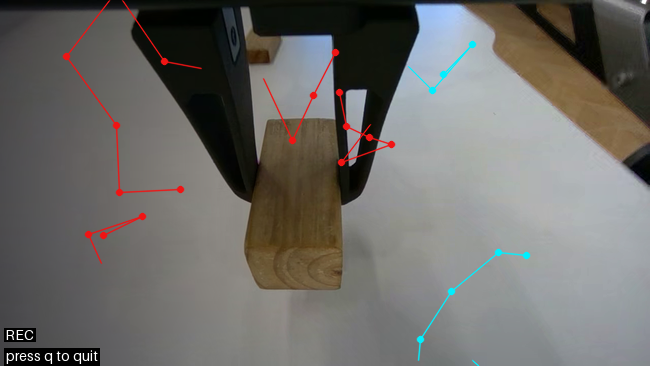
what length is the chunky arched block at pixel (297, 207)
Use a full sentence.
Lengthwise, the chunky arched block at pixel (297, 207) comes in at around 0.062 metres.
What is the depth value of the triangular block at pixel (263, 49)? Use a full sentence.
The distance between the lens and the triangular block at pixel (263, 49) is 0.314 metres.
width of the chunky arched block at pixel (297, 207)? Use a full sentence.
The chunky arched block at pixel (297, 207) measures 0.028 metres across.
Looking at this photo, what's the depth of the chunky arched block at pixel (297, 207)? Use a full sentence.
Along the camera's viewing axis, the chunky arched block at pixel (297, 207) is 0.101 metres out.
